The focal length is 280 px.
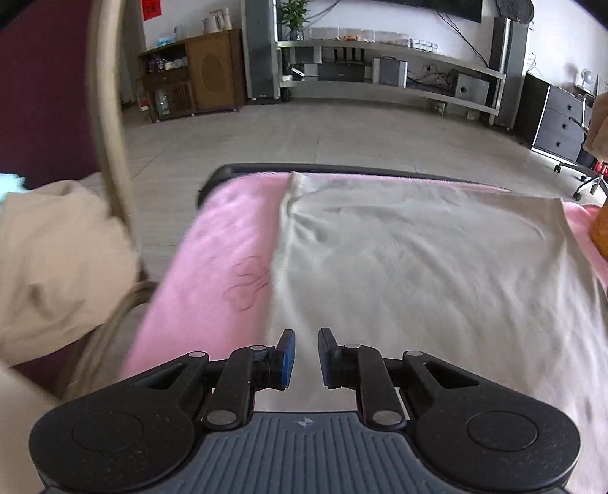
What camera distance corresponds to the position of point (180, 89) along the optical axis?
1616 millimetres

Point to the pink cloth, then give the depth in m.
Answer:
(213, 274), 0.235 m

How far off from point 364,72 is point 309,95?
1.499ft

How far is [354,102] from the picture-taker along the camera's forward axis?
182.7 centimetres

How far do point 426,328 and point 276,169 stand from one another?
0.279 meters

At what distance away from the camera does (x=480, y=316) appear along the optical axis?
0.639ft

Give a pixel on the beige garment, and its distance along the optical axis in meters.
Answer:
[426,266], 0.232 meters

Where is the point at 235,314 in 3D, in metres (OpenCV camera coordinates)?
(-0.054, 0.035, 0.208)

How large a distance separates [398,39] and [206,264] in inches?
82.05

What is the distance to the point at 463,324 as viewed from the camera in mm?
191

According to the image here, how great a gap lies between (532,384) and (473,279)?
11.0cm

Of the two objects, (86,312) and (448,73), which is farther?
(448,73)

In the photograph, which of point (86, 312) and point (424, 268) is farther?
point (424, 268)

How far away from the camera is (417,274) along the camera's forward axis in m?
0.227

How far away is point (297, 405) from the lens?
0.517 feet

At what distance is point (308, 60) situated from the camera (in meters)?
1.627

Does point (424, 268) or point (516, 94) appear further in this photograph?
point (516, 94)

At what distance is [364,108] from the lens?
5.736ft

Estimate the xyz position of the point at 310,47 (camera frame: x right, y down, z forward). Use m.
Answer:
(0.032, -1.551, 1.542)
